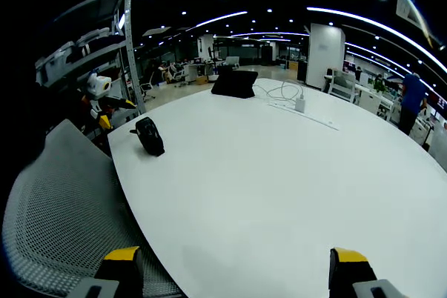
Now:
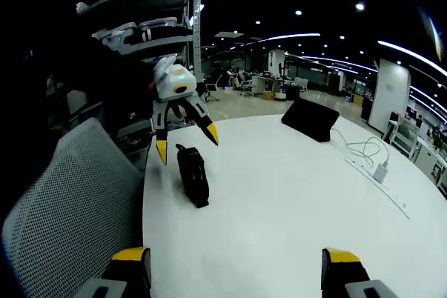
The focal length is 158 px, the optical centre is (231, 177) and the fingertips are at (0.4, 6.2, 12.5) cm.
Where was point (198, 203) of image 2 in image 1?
[157, 154]
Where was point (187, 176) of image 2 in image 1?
[144, 135]
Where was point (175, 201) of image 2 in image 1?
[138, 158]
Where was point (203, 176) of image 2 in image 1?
[157, 133]
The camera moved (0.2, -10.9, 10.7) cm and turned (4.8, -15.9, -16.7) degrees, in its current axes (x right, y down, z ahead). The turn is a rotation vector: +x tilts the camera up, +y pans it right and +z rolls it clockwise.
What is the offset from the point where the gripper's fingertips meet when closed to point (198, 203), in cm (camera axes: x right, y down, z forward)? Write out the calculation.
Match in image 1: (157, 154)
Lens distortion: too large to triangulate
Depth ≈ 28.4 cm
Right of the camera ≈ -6.0 cm
Down from the camera ≈ 5.0 cm
From the fingertips = (right, down, depth) − fingertips = (-6.0, 5.0, 28.4) − (0.4, 6.2, 12.5) = (-6.4, -1.2, 15.9) cm
Would the fingertips close on that exact spot? no
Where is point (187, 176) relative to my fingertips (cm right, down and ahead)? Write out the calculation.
Match in image 1: (144, 135)
Lens distortion: too large to triangulate
Depth ≈ 27.0 cm
Right of the camera ≈ -7.6 cm
Down from the camera ≈ 0.0 cm
From the fingertips = (right, down, depth) − fingertips = (-7.6, 0.0, 27.0) − (0.4, 6.2, 12.5) = (-8.0, -6.2, 14.5) cm
Would the fingertips close on that exact spot? no
